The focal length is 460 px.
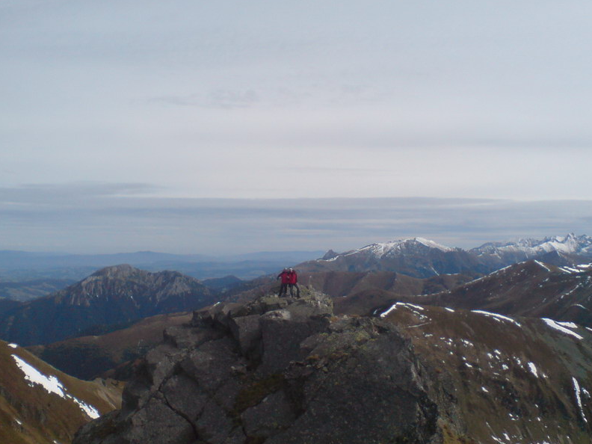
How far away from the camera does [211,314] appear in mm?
34457

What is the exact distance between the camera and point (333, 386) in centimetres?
2133

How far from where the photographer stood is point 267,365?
25874 mm

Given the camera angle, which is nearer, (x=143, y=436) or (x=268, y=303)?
(x=143, y=436)

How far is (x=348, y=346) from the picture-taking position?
23.5 meters

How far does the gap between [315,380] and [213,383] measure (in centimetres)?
662

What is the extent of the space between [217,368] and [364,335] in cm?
860

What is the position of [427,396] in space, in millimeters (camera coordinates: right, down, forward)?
(5765, 7815, 20193)

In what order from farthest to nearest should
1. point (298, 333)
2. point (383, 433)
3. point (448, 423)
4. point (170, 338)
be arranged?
1. point (170, 338)
2. point (298, 333)
3. point (448, 423)
4. point (383, 433)

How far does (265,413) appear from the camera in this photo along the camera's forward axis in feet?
72.1

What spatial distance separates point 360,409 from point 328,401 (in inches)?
58.8

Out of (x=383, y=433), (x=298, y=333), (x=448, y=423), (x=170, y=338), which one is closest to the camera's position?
(x=383, y=433)

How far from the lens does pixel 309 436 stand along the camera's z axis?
1976 centimetres

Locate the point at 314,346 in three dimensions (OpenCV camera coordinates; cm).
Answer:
(99, 690, 2488)

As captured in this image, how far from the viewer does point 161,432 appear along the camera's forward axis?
23505 millimetres

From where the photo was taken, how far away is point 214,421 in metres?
23.4

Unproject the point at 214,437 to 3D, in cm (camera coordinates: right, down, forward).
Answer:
(-398, 1073, 2245)

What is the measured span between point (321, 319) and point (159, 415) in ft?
33.8

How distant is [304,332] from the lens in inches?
1066

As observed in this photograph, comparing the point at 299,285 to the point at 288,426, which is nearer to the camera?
the point at 288,426

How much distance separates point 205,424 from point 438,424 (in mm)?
11379

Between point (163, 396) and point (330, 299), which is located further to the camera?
point (330, 299)

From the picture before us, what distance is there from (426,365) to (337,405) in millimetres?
8233
